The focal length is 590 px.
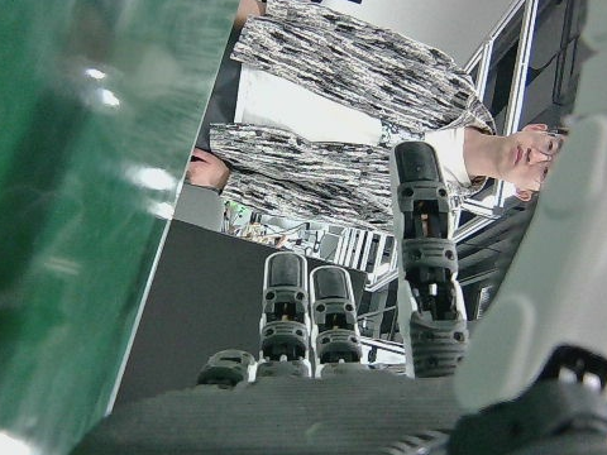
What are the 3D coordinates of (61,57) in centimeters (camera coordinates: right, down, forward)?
(-3.6, -2.5, 8.7)

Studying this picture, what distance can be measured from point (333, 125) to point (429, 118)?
0.758 ft

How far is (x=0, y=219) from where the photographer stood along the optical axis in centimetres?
8.4

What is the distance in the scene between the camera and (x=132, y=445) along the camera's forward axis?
89mm

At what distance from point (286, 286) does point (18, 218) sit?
156 mm

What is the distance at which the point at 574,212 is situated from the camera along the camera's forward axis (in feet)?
0.259

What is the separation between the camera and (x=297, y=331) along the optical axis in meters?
0.227

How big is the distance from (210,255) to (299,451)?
454 mm

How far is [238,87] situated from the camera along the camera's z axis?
1.337 m

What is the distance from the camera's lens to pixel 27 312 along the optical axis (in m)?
0.106

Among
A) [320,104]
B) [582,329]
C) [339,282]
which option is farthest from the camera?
[320,104]

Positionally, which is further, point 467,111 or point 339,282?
point 467,111

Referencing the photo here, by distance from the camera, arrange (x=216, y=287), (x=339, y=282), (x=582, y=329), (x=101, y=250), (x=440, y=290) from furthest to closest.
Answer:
(x=216, y=287)
(x=339, y=282)
(x=440, y=290)
(x=101, y=250)
(x=582, y=329)

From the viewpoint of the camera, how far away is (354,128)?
1384mm

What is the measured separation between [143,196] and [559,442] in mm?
134

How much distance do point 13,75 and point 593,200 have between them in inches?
3.05

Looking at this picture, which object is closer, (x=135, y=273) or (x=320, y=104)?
(x=135, y=273)

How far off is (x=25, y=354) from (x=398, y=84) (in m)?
1.344

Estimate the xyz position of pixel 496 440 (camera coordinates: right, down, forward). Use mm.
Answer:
(26, 29, 79)

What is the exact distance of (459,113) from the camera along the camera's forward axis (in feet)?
4.605

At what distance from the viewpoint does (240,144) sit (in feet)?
4.391

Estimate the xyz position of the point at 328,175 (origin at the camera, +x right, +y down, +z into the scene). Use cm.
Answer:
(5.8, -12.4, 138.8)

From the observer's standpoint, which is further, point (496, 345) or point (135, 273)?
point (135, 273)
